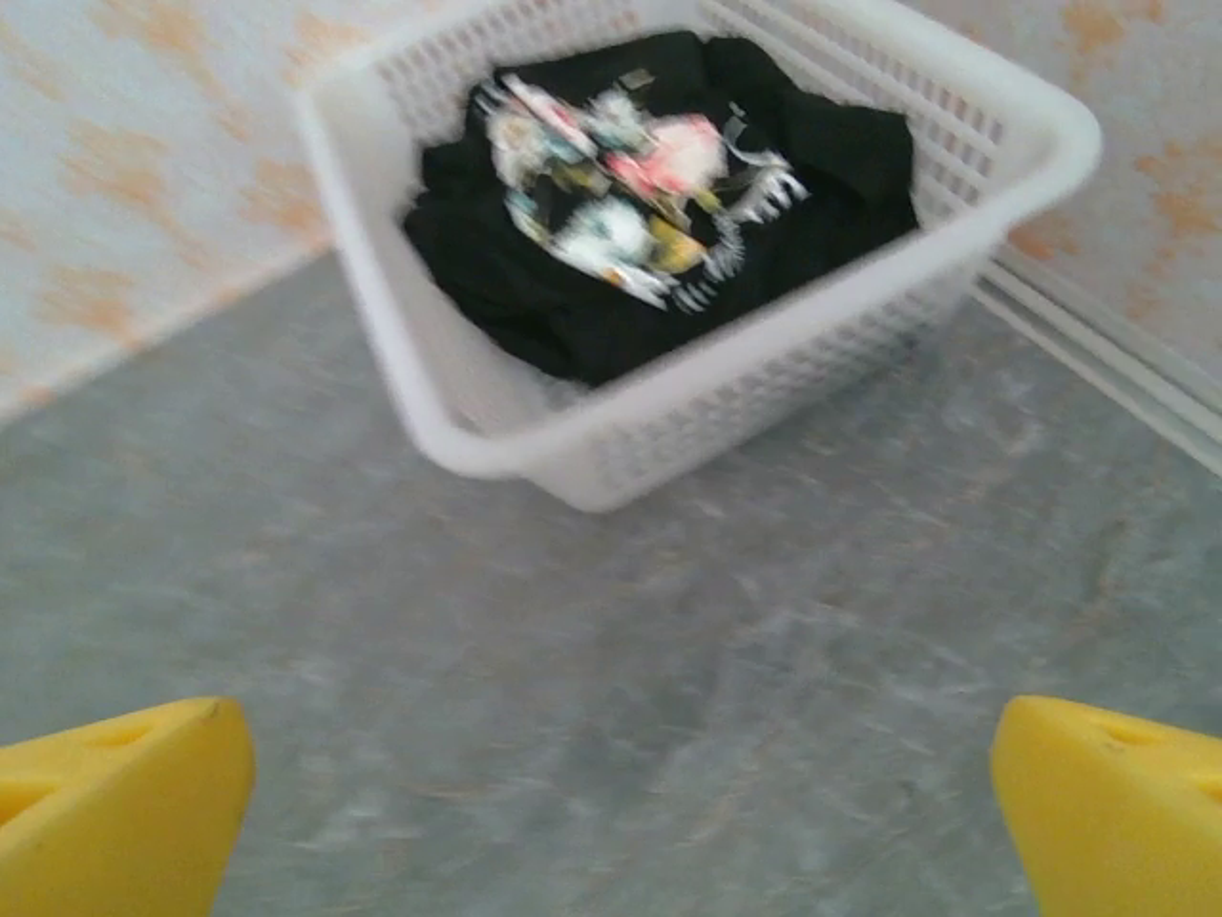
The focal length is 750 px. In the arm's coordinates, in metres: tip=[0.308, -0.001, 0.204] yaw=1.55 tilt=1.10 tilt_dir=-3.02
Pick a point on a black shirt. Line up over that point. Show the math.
Black shirt: pixel (650, 191)
Going straight down, the gripper lands at: (775, 890)
Error right in the image ≈ -0.016 m
Error up in the image ≈ 0.273 m
Image right, in the arm's axes = (cos(yaw), sin(yaw)) = (cos(1.55), sin(1.55)) = (0.021, 1.000)
Image up, in the arm's axes = (-sin(yaw), cos(yaw)) = (-1.000, 0.021)
Move = error right · image right + error up · image up = -0.016 · (0.021, 1.000) + 0.273 · (-1.000, 0.021) = (-0.273, -0.010) m
New position = tip + move = (0.308, -0.001) + (-0.273, -0.010) = (0.035, -0.011) m
Distance to move = √((-0.273)² + (-0.010)²) = 0.273 m
Lined up before the move (within 0.02 m)? 0.273 ≥ 0.02, so no
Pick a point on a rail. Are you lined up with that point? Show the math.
Rail: pixel (1127, 354)
Going straight down, the gripper lands at: (775, 890)
Error right in the image ≈ 0.178 m
Error up in the image ≈ 0.200 m
Image right, in the arm's axes = (cos(yaw), sin(yaw)) = (cos(1.55), sin(1.55)) = (0.021, 1.000)
Image up, in the arm's axes = (-sin(yaw), cos(yaw)) = (-1.000, 0.021)
Move = error right · image right + error up · image up = 0.178 · (0.021, 1.000) + 0.200 · (-1.000, 0.021) = (-0.196, 0.182) m
New position = tip + move = (0.308, -0.001) + (-0.196, 0.182) = (0.112, 0.181) m
Distance to move = √((-0.196)² + 0.182²) = 0.267 m
Lined up (within 0.02 m)? 0.267 ≥ 0.02, so no
